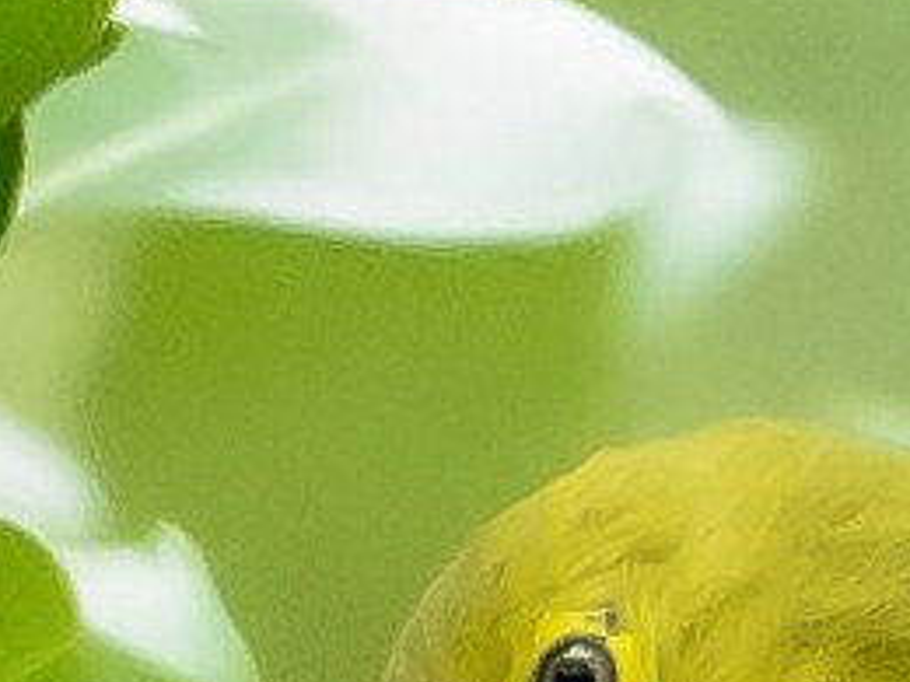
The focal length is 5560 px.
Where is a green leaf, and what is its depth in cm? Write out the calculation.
Location: (397, 113)
Edge pixels: (54, 99), (768, 155)
Size in the image = √((768 − 54)² + (155 − 99)²) = 716 px
Physical size ≈ 4.8 cm
Depth = focal length × physical size / size in the image = 5560 × 4.8 / 716 = 37.3 cm
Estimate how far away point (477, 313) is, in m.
0.42
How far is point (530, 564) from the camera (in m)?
0.40
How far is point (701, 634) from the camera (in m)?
0.40
